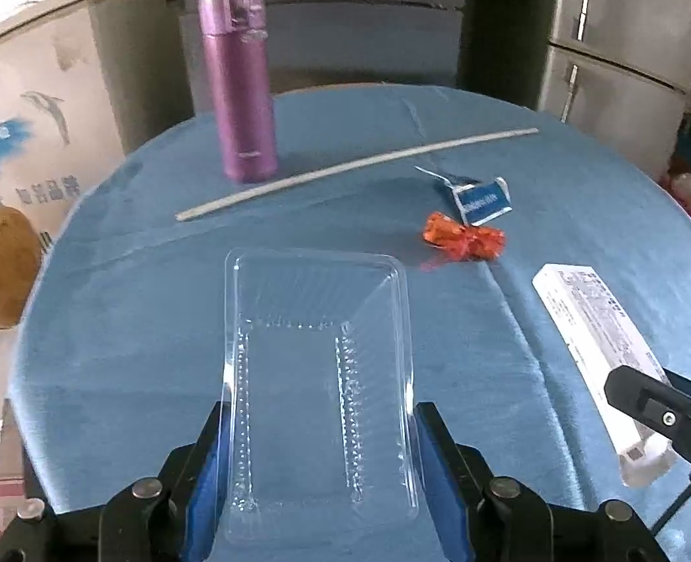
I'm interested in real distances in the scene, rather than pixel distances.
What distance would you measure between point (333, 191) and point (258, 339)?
0.308m

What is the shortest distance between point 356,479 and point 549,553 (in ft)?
0.277

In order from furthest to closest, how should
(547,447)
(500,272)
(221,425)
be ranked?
(500,272)
(547,447)
(221,425)

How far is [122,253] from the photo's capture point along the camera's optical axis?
0.354 m

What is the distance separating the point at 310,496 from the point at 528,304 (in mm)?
264

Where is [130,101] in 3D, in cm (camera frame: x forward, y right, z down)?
(88.2, -56.1, -49.0)

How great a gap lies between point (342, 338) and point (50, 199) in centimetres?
122.4

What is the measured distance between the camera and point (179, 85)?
1.236 m

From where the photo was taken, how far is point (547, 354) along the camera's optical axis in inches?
11.05

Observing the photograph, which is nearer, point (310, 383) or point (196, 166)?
point (310, 383)

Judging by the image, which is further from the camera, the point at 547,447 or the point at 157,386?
the point at 157,386

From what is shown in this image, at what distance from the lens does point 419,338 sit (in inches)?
11.42

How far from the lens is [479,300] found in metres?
0.319

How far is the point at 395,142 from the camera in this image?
1.717 feet

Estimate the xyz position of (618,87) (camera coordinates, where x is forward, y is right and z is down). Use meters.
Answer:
(0.755, 0.693, -0.497)

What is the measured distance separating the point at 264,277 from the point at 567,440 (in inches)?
8.96

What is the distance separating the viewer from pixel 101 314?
11.71 inches

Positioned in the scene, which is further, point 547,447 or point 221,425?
point 547,447

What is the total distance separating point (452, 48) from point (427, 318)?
690 mm

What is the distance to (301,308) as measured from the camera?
0.153 m

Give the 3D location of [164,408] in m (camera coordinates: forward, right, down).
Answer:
(0.241, -0.122, 0.085)

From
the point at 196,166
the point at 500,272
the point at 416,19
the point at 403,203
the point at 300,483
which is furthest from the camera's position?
the point at 416,19

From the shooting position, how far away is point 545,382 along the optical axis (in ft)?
0.862
